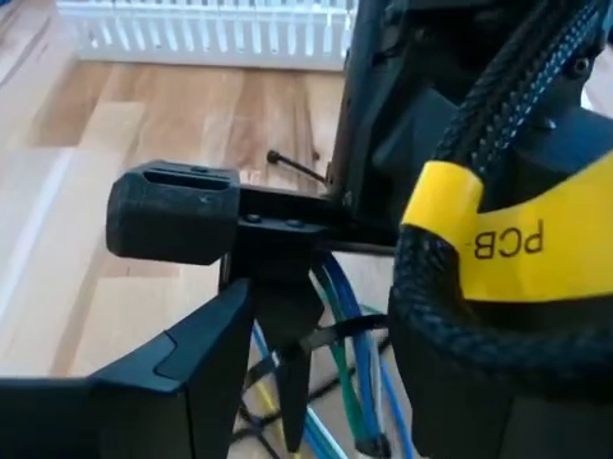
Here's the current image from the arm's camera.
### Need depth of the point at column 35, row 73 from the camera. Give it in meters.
Approx. 0.337 m.

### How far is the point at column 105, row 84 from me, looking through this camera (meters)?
Approx. 0.330 m.

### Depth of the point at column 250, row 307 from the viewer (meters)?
Approx. 0.089 m.

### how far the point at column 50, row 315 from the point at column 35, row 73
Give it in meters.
Approx. 0.242 m.

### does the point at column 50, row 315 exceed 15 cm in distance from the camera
Yes.

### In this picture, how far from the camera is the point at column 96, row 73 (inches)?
Approx. 13.3 in.

